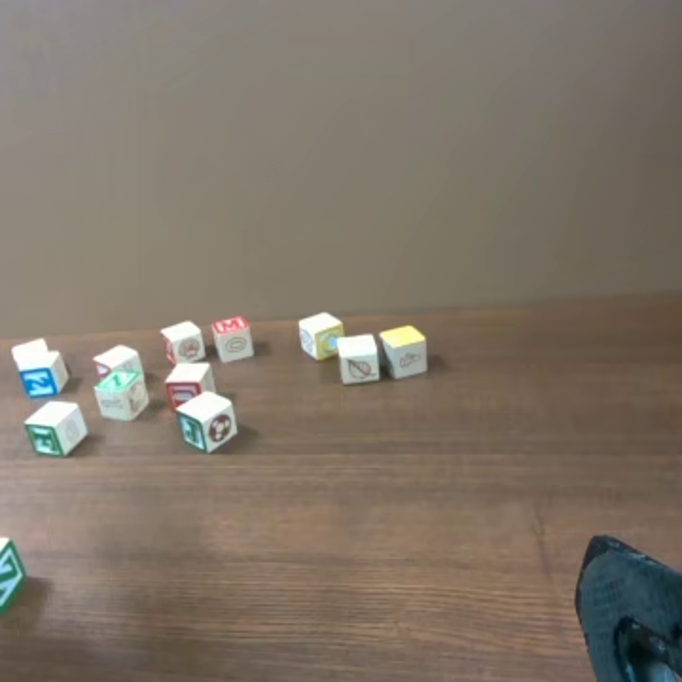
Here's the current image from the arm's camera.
Input: If the green-lettered cube at (8, 571) were slid sideways to the farther side edge of the photo, which edge would it reach, left or right?
Output: right
Input: Panning which way, right or left, would be a mistake if you want the red-faced cube at (188, 379) centred in the shot?
Output: right
Input: If the arm reached for the image centre instead of the pale wooden cube at (205, 413), which way would it need to shift to reach the pale wooden cube at (205, 413), right or left?
Output: left
Input: If some code reports x(the green-lettered cube at (8, 571)) > x(the pale wooden cube at (205, 413)) for this photo, which way across the image, left or right, does its x-axis run?
Output: left
Input: Suppose the red-faced cube at (188, 379) gets flicked horizontally so it leaves the picture as soon as possible. Does it go left or right?
Output: left
